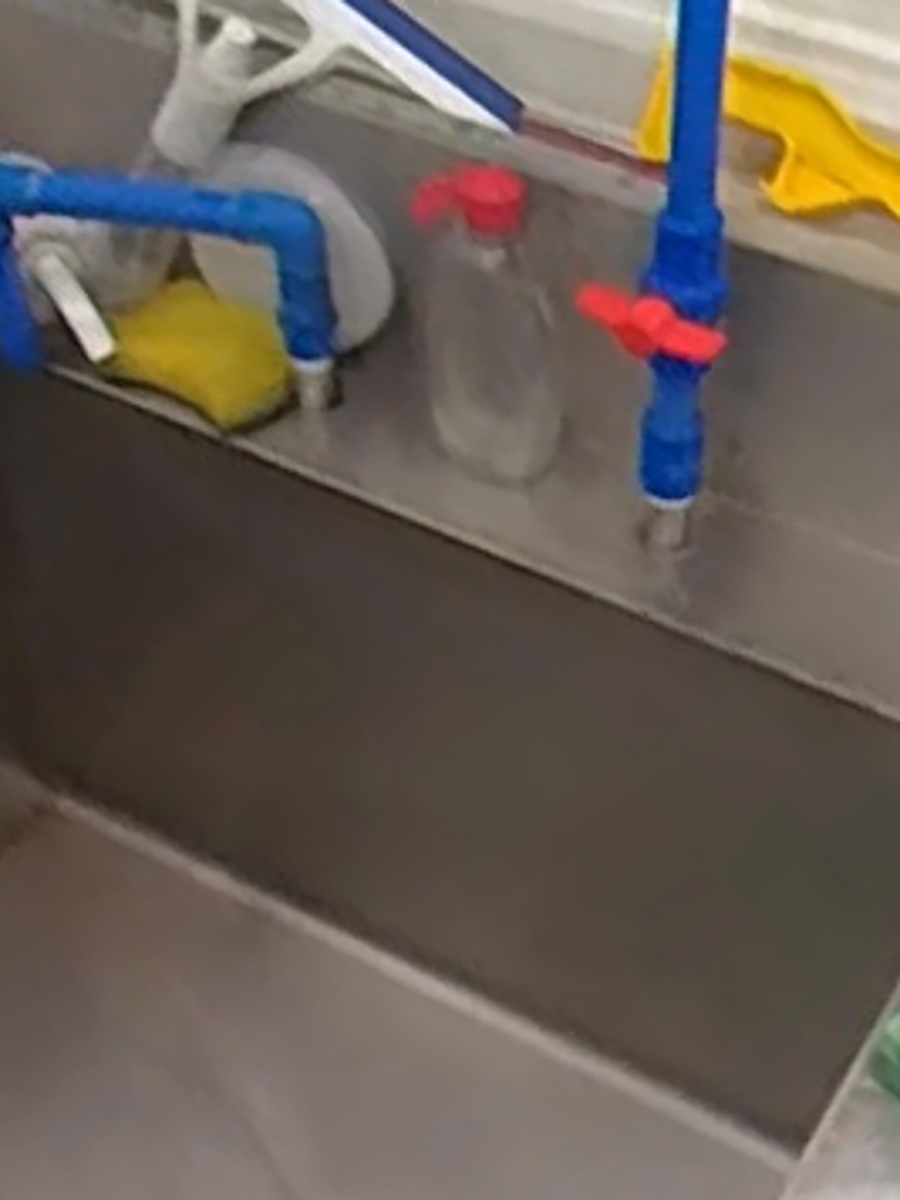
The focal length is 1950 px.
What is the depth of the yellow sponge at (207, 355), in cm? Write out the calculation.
Edges: (113, 317), (294, 399)
Real size ≈ 10.0 cm
Apparent size = √((294 - 113)² + (399 - 317)²) = 199 px
Distance = focal length × real size / apparent size = 1950 × 10.0 / 199 = 98.0 cm
